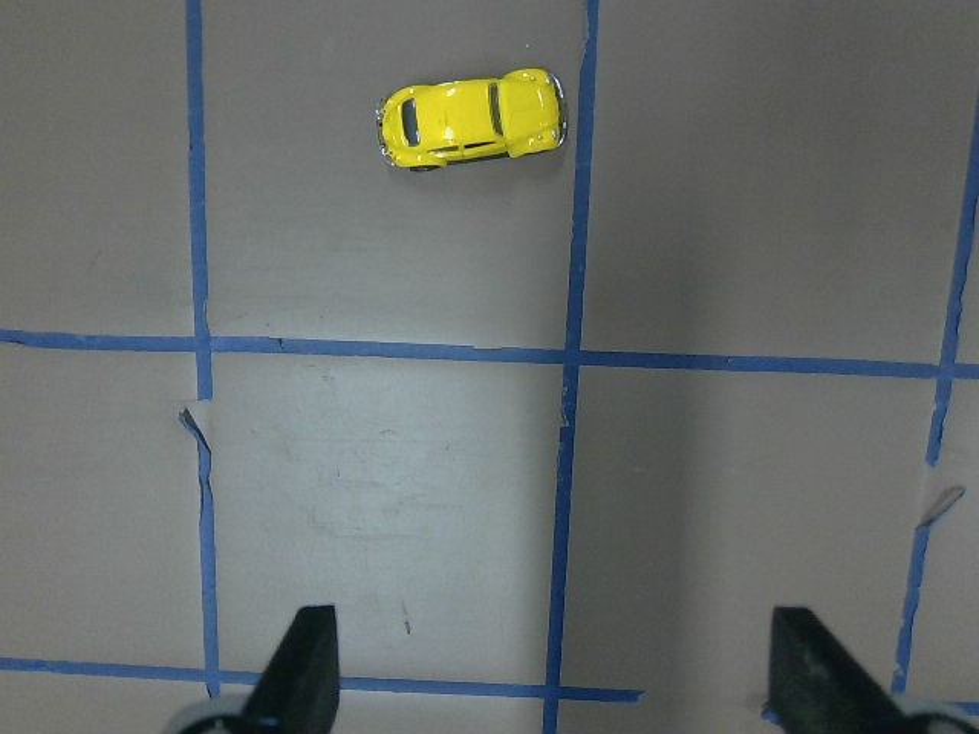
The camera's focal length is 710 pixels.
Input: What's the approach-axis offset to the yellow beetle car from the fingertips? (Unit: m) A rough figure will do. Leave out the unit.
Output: 0.27
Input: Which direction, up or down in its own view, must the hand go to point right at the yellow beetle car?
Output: up
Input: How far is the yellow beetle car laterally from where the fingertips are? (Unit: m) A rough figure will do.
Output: left by 0.05
